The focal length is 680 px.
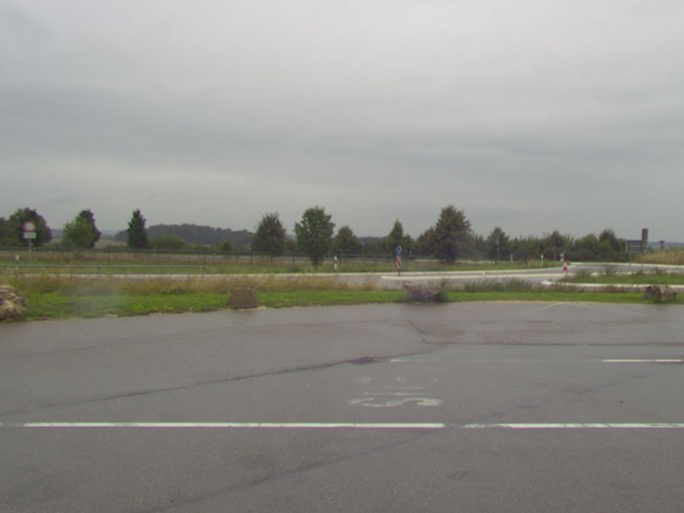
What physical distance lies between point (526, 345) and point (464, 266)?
46.1m

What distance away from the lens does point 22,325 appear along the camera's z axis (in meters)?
12.9

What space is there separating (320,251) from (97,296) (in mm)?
36436

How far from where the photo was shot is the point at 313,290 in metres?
19.7

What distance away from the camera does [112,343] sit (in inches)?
424

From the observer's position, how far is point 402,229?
76354 millimetres

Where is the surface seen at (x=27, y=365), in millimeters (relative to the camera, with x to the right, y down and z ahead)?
(-3937, 1332, 9045)

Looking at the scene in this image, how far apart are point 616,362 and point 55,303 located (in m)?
11.4

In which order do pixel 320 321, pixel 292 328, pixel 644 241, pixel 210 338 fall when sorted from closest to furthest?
pixel 210 338
pixel 292 328
pixel 320 321
pixel 644 241

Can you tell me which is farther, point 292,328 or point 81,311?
point 81,311

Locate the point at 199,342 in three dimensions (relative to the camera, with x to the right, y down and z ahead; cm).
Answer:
(-223, 133, 1111)

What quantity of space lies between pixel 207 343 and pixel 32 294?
6702mm

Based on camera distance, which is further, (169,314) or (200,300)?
(200,300)

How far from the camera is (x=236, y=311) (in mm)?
15667

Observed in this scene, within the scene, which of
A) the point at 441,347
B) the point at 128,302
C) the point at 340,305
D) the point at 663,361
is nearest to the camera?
the point at 663,361

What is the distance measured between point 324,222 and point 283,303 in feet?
117

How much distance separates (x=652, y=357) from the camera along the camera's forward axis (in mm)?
9682

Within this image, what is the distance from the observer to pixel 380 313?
50.0 feet

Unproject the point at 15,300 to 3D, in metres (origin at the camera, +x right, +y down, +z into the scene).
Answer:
(-5.90, 0.78, 13.04)

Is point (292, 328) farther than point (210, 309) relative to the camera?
No

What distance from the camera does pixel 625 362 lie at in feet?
30.6

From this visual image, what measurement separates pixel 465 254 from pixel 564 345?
170 ft

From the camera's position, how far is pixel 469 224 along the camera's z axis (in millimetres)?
63157
